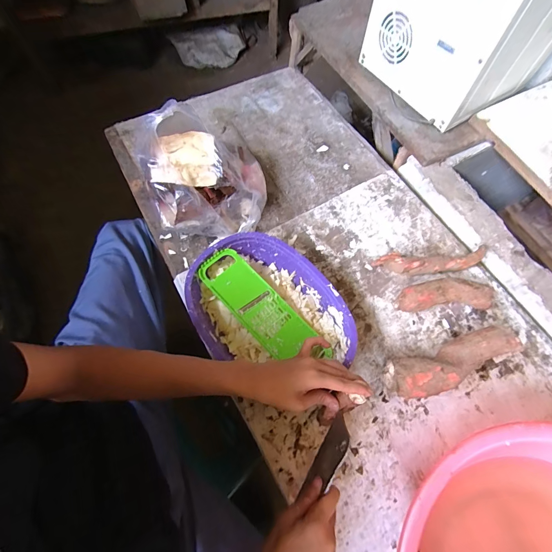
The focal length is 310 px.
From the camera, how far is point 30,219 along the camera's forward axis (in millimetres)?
1269

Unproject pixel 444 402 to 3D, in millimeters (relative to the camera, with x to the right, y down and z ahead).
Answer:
(287, 215, 533)

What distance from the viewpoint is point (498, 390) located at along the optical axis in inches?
21.29

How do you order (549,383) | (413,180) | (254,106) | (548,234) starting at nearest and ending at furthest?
(549,383), (413,180), (254,106), (548,234)

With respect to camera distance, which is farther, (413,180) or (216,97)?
(216,97)

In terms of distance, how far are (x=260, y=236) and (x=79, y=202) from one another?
1.136 meters

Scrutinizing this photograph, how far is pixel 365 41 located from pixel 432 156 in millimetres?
361

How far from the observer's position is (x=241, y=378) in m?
0.425

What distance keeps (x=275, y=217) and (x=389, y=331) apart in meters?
0.325

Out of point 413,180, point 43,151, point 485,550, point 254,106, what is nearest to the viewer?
point 485,550

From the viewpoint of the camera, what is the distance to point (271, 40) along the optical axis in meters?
1.734

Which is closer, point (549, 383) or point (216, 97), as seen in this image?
point (549, 383)

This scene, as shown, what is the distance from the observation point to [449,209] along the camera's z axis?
27.03 inches

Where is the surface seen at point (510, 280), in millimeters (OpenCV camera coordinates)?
(469, 10, 627)

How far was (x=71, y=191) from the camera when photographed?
1.353 m

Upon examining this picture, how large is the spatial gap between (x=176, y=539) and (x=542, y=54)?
1127 mm

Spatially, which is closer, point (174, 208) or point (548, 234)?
point (174, 208)

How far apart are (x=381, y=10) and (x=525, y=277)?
2.199ft

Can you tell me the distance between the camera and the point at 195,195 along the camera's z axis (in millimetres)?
568

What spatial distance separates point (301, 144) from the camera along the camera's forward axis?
76.3 centimetres

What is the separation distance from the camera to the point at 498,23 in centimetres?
53.9

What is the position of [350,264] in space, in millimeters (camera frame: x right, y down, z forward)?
(150, -22, 631)

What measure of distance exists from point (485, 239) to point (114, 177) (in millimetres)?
1470
